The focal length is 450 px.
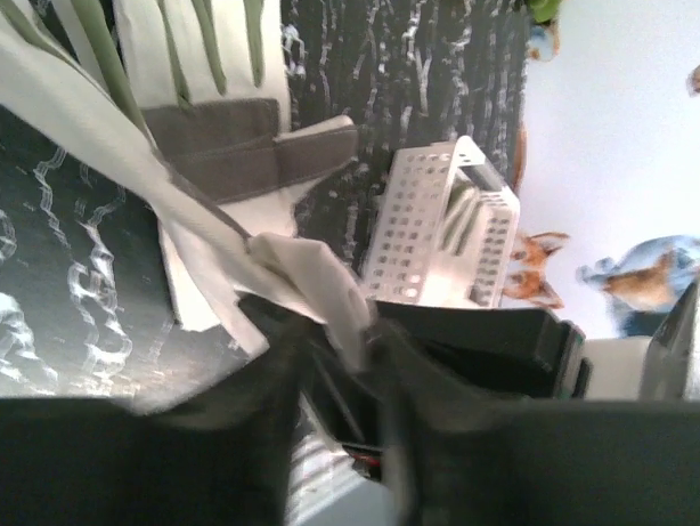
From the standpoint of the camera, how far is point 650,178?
0.763m

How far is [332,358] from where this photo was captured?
0.178 m

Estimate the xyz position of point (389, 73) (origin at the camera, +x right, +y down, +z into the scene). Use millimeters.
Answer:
(43, -209, 496)

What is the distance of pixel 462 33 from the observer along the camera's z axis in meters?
0.610

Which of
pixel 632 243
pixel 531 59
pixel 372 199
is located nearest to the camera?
pixel 372 199

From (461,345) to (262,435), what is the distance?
0.101 m

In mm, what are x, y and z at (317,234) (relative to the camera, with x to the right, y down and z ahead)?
(-32, -28, 439)

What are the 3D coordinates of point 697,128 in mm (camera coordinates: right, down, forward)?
(559, -217, 724)

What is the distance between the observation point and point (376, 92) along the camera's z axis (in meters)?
0.482

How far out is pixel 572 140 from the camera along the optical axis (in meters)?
0.837

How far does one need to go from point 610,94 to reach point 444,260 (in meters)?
0.520

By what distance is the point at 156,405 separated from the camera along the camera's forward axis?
327mm

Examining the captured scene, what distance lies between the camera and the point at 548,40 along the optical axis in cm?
86.0

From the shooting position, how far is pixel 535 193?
0.881 metres

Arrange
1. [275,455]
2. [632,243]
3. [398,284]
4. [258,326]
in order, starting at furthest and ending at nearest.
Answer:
1. [632,243]
2. [398,284]
3. [258,326]
4. [275,455]

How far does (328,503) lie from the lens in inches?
20.26

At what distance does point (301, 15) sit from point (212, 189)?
0.592 ft

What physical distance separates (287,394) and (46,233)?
9.06 inches

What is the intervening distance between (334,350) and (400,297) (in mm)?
298

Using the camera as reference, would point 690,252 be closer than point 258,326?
No

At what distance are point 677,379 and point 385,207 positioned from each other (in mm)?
399

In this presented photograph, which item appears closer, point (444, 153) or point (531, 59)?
point (444, 153)

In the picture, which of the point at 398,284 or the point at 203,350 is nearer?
the point at 203,350
